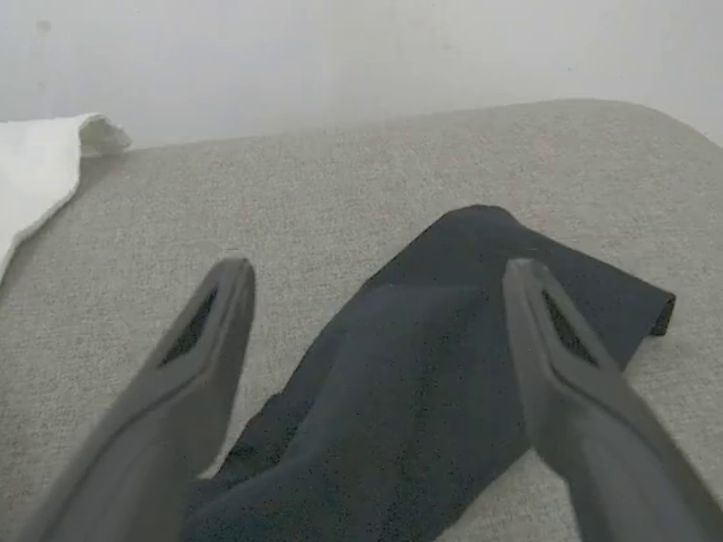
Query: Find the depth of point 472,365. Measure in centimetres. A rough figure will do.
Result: 24cm
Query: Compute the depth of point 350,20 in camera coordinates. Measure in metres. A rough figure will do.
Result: 0.52m
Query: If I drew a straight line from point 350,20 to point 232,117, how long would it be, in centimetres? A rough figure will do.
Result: 13cm
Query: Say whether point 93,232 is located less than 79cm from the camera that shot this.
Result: yes
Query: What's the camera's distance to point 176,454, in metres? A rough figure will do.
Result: 0.08m
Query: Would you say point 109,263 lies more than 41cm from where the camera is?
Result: no
